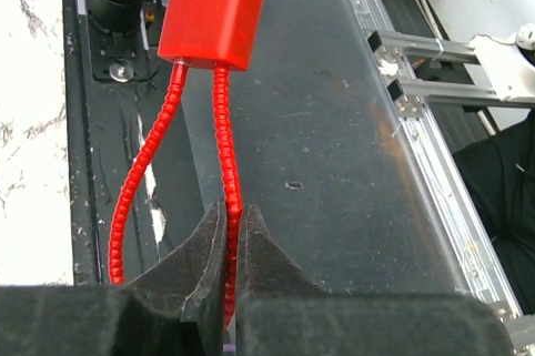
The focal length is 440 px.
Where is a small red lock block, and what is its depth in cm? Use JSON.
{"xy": [213, 11], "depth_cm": 14.0}
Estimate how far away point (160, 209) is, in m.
0.499
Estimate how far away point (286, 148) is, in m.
0.615
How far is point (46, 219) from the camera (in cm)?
44.7
